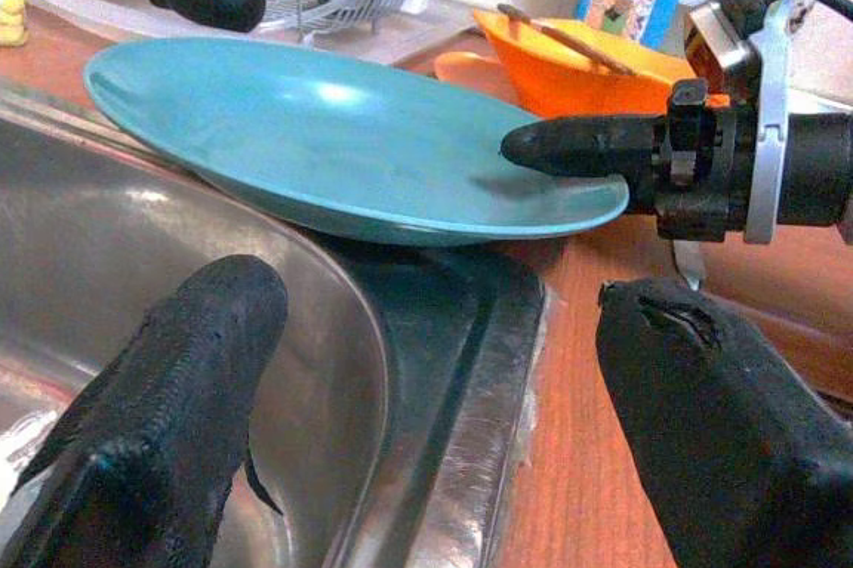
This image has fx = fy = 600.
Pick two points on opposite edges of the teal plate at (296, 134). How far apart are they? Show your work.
Actual size ≈ 20.4 cm
Edges: (87, 82), (618, 215)
Apparent size = √((618 - 87)² + (215 - 82)²) = 547 px
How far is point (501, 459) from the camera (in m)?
0.16
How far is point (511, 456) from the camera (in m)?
0.16
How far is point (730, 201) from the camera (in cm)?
24.2
